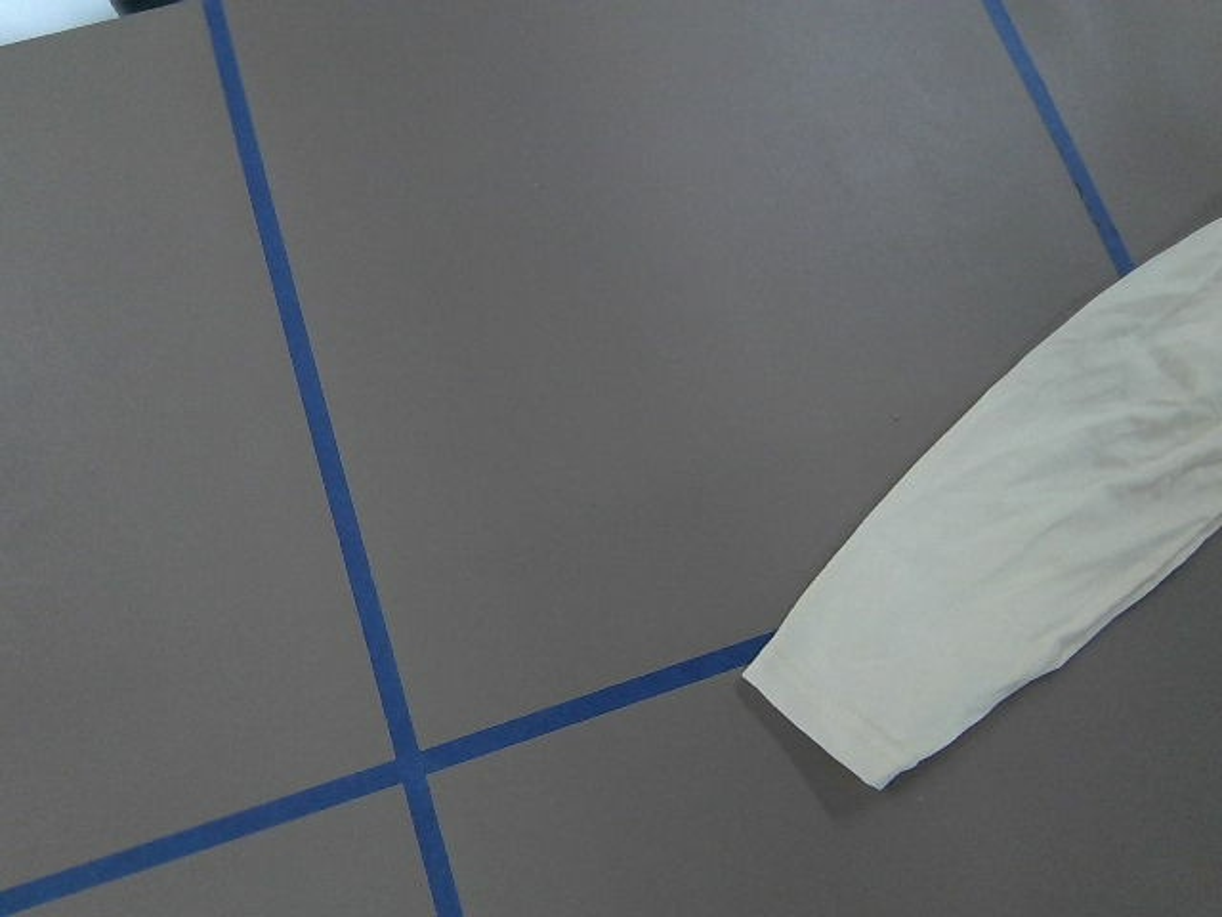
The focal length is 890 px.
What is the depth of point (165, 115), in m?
0.435
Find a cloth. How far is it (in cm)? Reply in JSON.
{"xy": [1072, 488], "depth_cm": 40.9}
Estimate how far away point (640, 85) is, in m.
0.454
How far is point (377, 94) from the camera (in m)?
0.445
